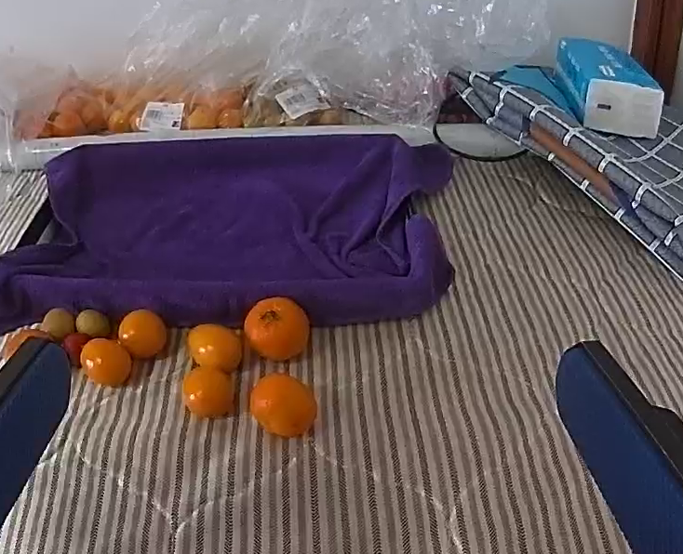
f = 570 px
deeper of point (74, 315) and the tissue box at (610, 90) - the tissue box at (610, 90)
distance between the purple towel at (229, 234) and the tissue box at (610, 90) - 39.3 cm
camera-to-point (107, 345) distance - 36.2 cm
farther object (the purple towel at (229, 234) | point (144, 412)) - the purple towel at (229, 234)
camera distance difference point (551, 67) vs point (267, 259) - 20.1 cm
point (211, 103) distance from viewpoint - 60.3 cm
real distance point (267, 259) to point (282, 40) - 29.2 cm
